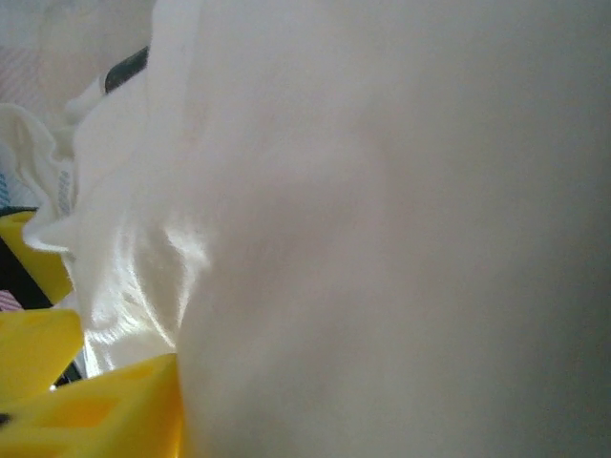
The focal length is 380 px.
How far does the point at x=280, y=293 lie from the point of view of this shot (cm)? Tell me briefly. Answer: The point at x=280, y=293 appears at a camera distance of 7.3 cm.
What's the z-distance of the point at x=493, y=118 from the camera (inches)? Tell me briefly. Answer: The depth of the point at x=493, y=118 is 2.4 in.
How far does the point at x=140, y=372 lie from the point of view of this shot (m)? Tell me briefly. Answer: The point at x=140, y=372 sits 0.079 m from the camera.
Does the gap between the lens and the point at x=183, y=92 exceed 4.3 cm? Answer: yes
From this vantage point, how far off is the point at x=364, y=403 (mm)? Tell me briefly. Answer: Relative to the camera, the point at x=364, y=403 sits at a depth of 64 mm.
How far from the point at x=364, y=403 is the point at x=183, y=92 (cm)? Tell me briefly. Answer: The Euclidean distance from the point at x=183, y=92 to the point at x=364, y=403 measures 8.1 cm.
